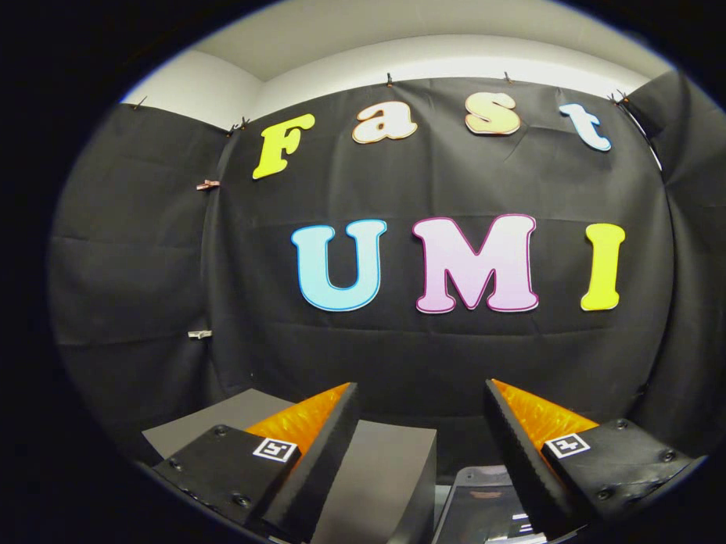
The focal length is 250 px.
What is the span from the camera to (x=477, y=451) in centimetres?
58.7

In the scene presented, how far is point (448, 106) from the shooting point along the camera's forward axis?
0.648m

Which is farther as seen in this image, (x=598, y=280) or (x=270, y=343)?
(x=270, y=343)

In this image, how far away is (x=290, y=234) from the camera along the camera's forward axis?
84.0cm

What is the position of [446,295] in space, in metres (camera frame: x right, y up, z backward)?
(0.227, -0.076, -0.664)

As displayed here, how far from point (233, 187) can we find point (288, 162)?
305 mm

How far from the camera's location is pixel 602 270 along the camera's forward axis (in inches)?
18.70

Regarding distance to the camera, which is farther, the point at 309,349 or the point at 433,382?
the point at 309,349

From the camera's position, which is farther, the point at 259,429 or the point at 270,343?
the point at 270,343

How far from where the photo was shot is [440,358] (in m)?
0.663

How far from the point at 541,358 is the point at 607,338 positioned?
9.42 inches

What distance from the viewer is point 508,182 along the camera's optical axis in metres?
0.595

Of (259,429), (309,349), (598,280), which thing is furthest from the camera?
(309,349)

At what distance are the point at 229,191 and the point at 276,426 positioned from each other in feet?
3.742

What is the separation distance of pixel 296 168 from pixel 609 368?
52.69 inches

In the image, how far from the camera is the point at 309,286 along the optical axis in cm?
82.0

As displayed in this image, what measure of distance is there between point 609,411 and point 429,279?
0.877m

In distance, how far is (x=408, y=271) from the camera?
0.706 m

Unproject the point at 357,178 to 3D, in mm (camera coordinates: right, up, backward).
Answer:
(-30, 343, -764)

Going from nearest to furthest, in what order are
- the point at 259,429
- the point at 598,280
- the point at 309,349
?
the point at 259,429, the point at 598,280, the point at 309,349

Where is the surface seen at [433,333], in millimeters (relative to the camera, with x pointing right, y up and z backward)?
(193, -201, -677)

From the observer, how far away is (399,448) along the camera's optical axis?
0.893 ft

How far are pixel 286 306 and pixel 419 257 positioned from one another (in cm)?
49.5
